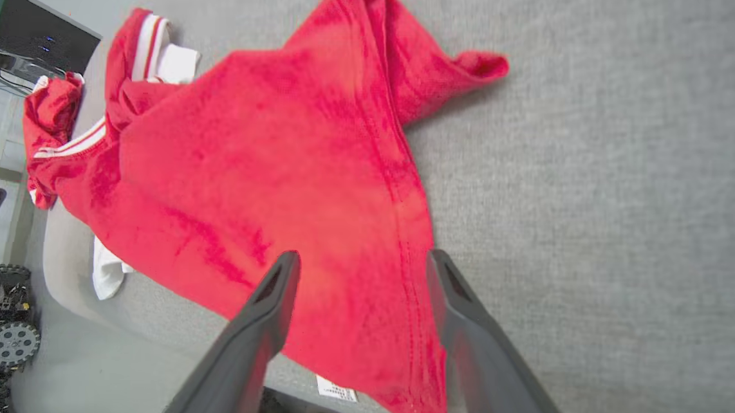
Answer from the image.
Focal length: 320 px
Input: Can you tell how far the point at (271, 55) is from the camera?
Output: ~0.165 metres
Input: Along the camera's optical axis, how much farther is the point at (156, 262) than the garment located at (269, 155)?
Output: ~0.041 metres
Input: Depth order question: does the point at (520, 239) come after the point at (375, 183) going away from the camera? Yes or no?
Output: no
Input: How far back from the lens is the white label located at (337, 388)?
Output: ~0.143 metres
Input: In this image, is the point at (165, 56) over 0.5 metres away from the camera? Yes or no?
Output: no
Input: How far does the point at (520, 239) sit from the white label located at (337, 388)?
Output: ~0.105 metres
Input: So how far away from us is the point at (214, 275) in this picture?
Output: ~0.192 metres
